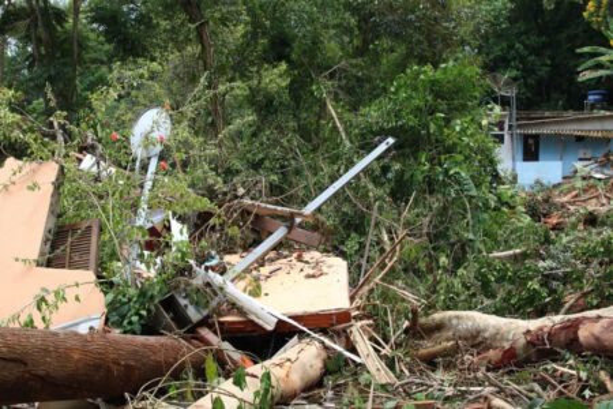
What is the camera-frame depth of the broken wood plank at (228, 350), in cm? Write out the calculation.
Edge pixels: (196, 328), (250, 366)
Actual size across the line of sight ~ 36.2 cm
Size in pixels = sqrt((250 - 196)**2 + (366 - 328)**2) = 66 px
Focal length ~ 680 px
Depth = focal length * actual size / size in pixels = 680 * 36.2 / 66 = 373.0 cm
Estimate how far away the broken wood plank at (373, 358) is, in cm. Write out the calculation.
Edge pixels: (352, 323), (392, 383)
Actual size across the line of sight ~ 40.0 cm
Size in pixels = sqrt((392 - 352)**2 + (383 - 323)**2) = 72 px
Depth = focal length * actual size / size in pixels = 680 * 40.0 / 72 = 377.8 cm
